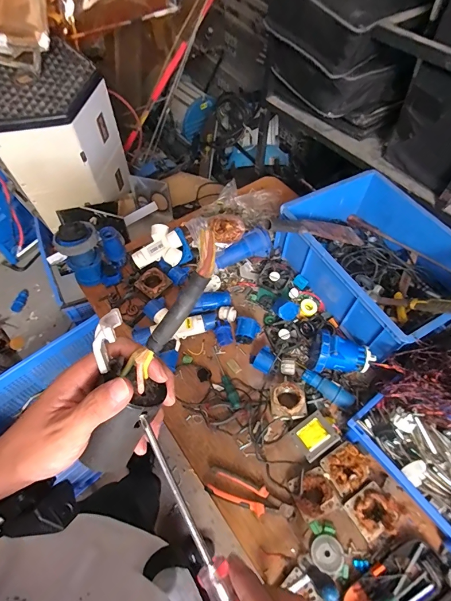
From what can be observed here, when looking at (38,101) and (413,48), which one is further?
(38,101)

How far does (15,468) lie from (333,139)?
1.26 meters

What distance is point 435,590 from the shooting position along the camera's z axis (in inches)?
25.00

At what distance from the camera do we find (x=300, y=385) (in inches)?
32.77

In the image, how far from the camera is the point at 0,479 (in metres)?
0.23

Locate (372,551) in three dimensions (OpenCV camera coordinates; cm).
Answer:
(29.6, 50.8, 68.2)

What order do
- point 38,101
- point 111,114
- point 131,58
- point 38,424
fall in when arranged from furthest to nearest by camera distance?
point 131,58 → point 111,114 → point 38,101 → point 38,424

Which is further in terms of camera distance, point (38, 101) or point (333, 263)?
point (38, 101)

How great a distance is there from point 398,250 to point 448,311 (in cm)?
35.8

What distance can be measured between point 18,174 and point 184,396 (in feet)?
3.58

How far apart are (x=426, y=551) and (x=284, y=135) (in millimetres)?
1999

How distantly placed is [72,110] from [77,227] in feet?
1.82

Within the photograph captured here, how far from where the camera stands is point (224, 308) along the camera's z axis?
937mm

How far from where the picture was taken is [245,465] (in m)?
0.77

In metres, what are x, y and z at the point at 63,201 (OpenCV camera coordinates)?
(-0.693, -0.427, 1.450)

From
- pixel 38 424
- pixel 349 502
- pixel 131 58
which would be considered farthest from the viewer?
pixel 131 58

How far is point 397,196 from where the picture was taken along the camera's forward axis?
3.418 feet

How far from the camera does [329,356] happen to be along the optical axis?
0.80 m

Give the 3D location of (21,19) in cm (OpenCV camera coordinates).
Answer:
(-68.7, -94.7, 113.9)

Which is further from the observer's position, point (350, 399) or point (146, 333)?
point (146, 333)

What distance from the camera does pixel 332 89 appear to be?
3.506ft

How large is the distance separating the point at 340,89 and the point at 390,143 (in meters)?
0.23

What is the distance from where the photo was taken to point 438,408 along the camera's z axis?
73.1 centimetres
